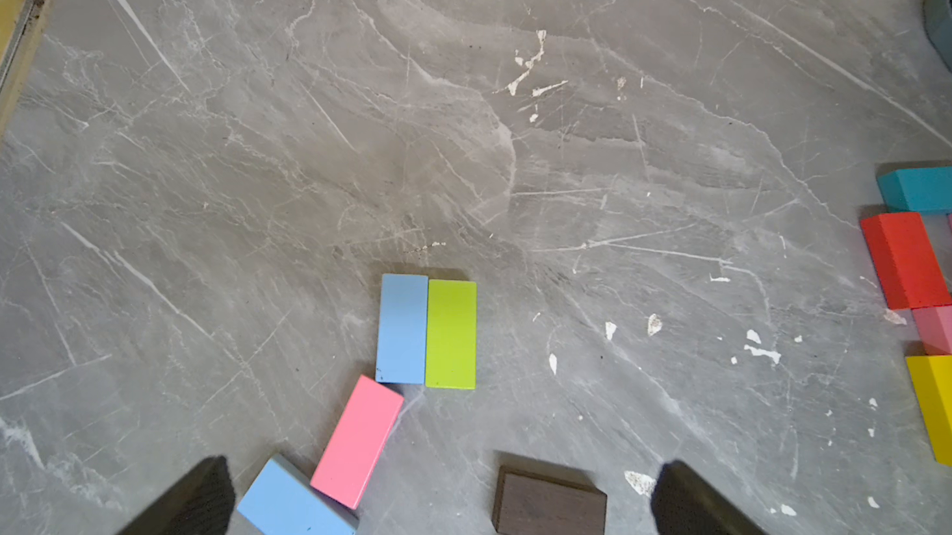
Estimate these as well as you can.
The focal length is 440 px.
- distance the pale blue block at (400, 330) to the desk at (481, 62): 19.7 cm.
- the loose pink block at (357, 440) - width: 2.8 cm.
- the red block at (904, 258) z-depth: 29.2 cm.
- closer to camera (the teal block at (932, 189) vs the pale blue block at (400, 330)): The pale blue block.
